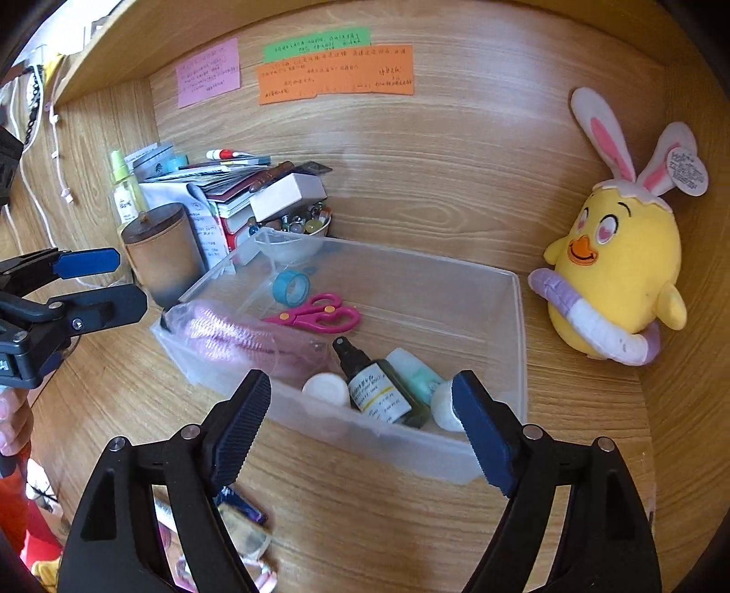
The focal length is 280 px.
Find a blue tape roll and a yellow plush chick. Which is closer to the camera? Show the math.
Blue tape roll: pixel (290, 289), depth ~ 27.7 cm
Yellow plush chick: pixel (594, 274), depth ~ 17.6 cm
Depths: 17.6 < 27.7
Answer: yellow plush chick
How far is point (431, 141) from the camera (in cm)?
27.8
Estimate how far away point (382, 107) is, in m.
0.269
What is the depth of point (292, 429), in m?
0.198
